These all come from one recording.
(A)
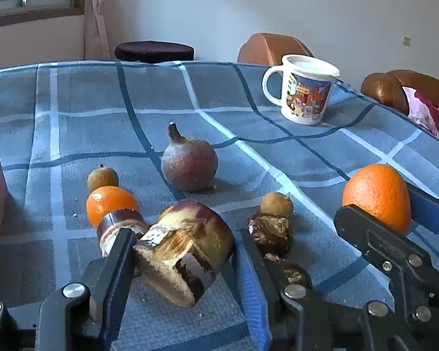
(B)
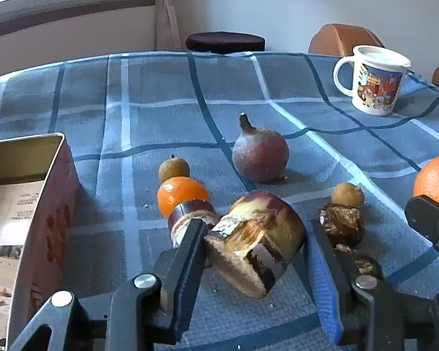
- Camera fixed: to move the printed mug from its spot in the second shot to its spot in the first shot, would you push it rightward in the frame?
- no
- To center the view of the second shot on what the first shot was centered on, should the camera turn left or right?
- right
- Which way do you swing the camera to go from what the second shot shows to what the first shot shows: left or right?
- right
